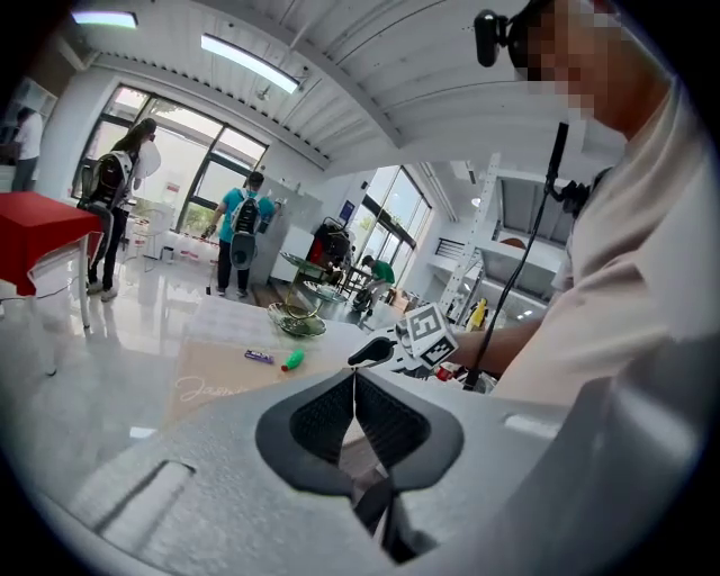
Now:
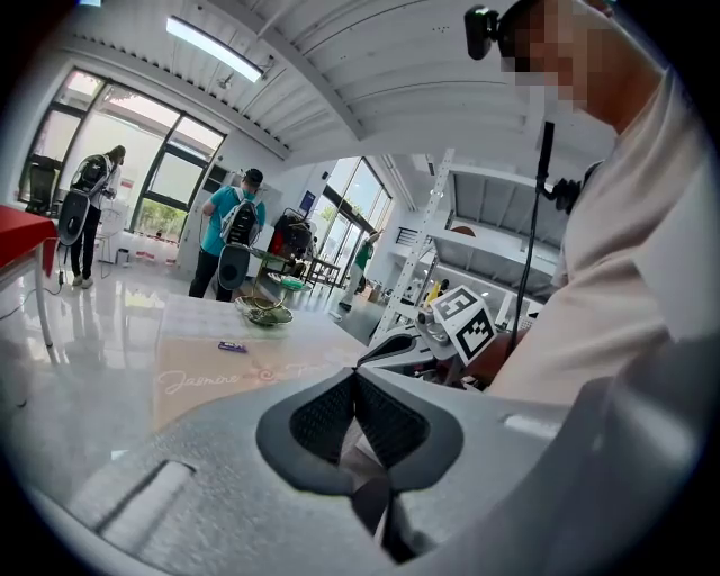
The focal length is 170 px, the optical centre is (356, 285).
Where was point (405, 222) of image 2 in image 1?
[445, 233]
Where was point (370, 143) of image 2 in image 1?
[409, 151]
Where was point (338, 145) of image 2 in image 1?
[377, 154]
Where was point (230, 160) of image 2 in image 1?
[272, 169]
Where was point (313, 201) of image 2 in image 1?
[352, 211]
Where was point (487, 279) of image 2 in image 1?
[533, 297]
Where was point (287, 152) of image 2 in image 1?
[327, 162]
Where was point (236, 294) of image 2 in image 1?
[272, 298]
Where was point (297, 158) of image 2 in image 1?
[337, 168]
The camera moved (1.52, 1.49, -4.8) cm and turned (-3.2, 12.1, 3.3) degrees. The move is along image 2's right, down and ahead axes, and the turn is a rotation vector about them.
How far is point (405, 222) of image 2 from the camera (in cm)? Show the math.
Same point in image 1: (445, 233)
Lens distortion: too large to triangulate
Estimated depth ≈ 688.8 cm
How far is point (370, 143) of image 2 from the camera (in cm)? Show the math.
Same point in image 1: (409, 151)
Lens distortion: too large to triangulate
Estimated depth ≈ 182.7 cm
